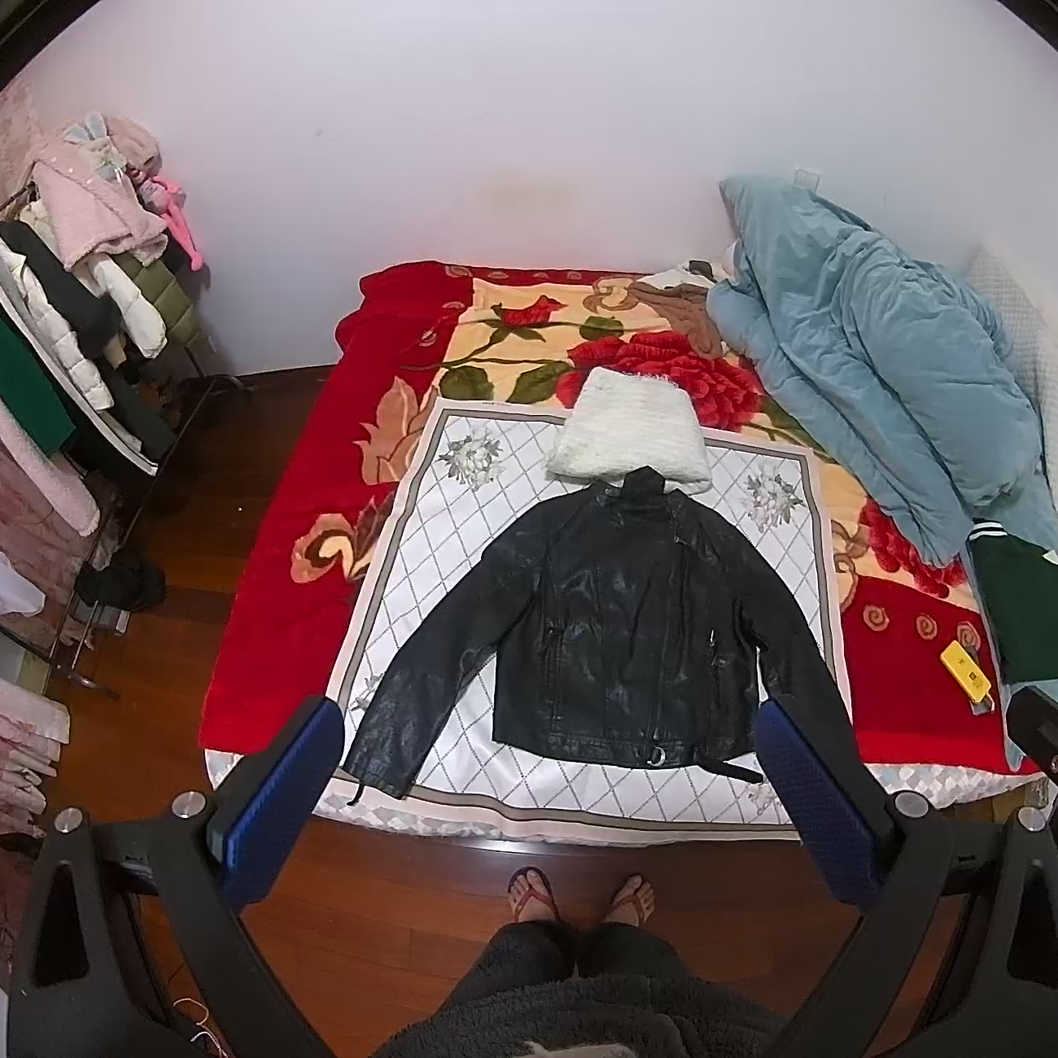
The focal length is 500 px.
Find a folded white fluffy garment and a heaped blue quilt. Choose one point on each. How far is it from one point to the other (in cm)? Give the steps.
Folded white fluffy garment: at (629, 432), depth ≈ 91.7 cm
Heaped blue quilt: at (869, 367), depth ≈ 89.3 cm
Difference across the image ≈ 59.9 cm
Depth difference = 91.7 − 89.3 = 2.4 cm
Total distance = √(difference across the image² + depth difference²) = √(59.9² + 2.4²) = 59.9 cm
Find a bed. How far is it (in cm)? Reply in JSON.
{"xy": [283, 570], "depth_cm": 83.3}
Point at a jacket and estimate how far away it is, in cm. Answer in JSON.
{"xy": [625, 627], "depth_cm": 78.7}
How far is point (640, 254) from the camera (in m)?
1.32
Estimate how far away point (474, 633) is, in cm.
75.8
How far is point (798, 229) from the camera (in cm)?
91.7
